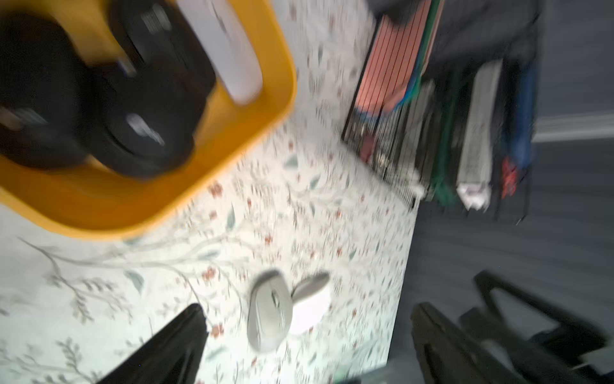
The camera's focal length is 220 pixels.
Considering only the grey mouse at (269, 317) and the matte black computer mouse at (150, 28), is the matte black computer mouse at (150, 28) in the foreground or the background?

the foreground

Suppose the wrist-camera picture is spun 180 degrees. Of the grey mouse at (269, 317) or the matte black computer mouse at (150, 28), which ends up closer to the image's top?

the grey mouse

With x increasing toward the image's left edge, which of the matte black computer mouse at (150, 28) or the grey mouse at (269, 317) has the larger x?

the matte black computer mouse

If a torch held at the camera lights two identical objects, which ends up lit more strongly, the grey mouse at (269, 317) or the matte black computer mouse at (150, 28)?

the matte black computer mouse

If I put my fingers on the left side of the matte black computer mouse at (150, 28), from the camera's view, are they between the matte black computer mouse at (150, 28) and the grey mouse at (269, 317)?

no

